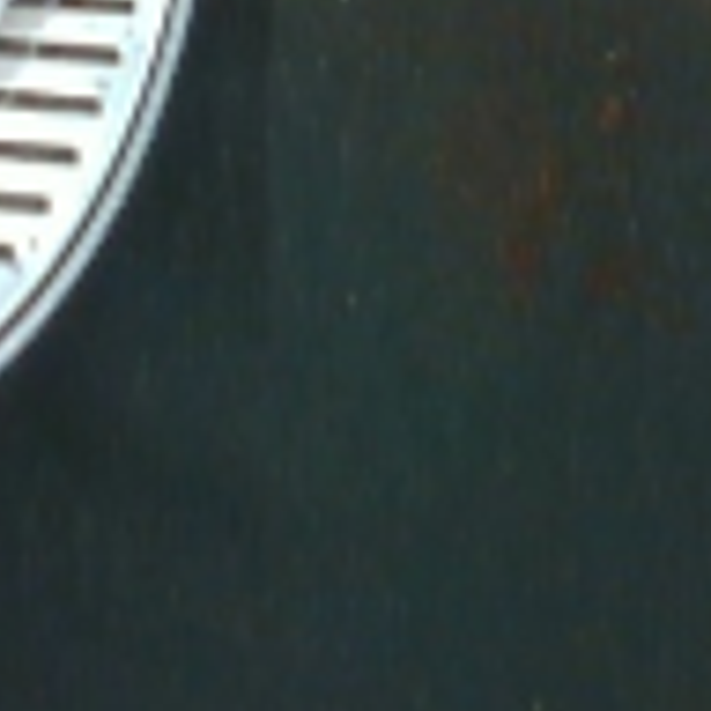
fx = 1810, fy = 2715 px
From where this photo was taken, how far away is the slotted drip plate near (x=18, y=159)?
Its depth is about 0.300m.

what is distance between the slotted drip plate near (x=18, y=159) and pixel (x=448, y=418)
It comes to 0.081m.

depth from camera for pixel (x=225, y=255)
Depth: 0.323m.

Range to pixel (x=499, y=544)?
I'd estimate 0.322m.

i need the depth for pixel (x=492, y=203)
Approximately 0.323m.

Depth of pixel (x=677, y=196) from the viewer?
About 0.322m from the camera.

